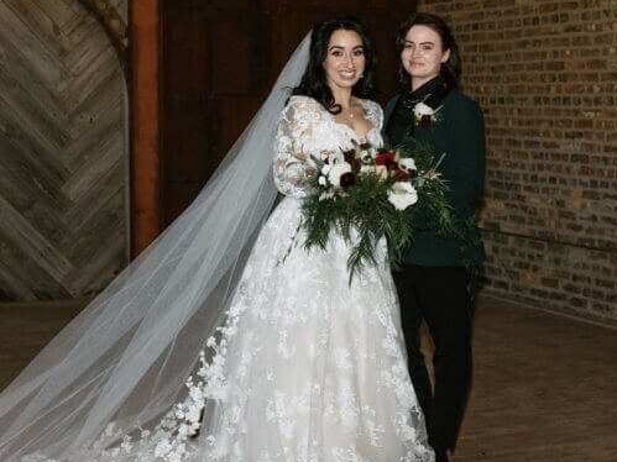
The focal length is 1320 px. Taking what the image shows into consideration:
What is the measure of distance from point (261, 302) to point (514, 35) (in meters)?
4.83

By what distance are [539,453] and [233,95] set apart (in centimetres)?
490

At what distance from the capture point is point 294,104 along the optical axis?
15.6ft

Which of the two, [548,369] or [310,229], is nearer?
[310,229]

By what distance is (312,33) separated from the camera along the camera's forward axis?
15.8 ft

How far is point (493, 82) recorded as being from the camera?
30.3 feet

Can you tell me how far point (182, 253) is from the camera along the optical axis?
504cm

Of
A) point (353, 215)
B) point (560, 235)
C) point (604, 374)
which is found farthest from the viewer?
point (560, 235)

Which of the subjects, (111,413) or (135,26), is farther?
(135,26)

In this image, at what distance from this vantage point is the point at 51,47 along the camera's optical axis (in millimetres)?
8983

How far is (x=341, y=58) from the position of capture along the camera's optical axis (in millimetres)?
4708

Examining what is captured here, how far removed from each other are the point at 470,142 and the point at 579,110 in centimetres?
382

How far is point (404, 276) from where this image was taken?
4860 mm

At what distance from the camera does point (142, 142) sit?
927 centimetres

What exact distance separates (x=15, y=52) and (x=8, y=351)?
2447 millimetres

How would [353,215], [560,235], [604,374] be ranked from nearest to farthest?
[353,215] → [604,374] → [560,235]

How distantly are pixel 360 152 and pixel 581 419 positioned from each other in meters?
2.00

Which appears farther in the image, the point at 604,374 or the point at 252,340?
the point at 604,374

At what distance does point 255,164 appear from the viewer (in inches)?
198

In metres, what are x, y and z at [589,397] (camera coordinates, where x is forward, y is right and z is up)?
(6.32, 1.32, -0.78)

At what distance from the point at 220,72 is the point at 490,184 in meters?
2.09

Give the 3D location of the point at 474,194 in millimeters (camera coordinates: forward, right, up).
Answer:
(4799, 600, 133)

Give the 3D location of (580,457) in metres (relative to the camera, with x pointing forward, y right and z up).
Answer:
(5.26, 1.07, -0.89)
